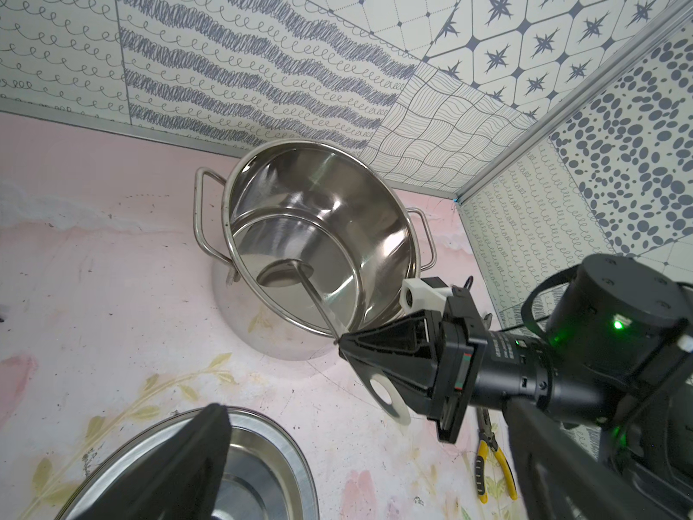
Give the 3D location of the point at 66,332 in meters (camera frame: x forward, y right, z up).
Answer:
(0.353, -0.312, -0.076)

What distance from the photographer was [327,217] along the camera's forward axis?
1.782 feet

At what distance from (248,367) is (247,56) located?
1.391ft

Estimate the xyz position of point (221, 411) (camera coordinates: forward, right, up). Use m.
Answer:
(0.097, -0.039, -0.045)

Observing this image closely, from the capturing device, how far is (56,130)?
0.439 meters

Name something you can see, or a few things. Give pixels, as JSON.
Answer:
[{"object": "ladle", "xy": [317, 301]}]

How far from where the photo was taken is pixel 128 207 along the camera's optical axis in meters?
0.437

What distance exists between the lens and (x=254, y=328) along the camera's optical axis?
0.408m

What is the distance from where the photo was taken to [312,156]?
0.439 meters

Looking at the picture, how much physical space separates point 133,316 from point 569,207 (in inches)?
33.09

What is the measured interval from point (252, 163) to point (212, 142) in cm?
24.9

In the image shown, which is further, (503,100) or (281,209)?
(503,100)

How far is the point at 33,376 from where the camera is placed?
328mm

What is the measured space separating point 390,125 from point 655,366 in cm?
55.5

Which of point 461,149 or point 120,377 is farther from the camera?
point 461,149

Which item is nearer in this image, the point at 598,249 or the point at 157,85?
the point at 157,85

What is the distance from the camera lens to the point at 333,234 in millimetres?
558

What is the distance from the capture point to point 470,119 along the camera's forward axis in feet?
2.055
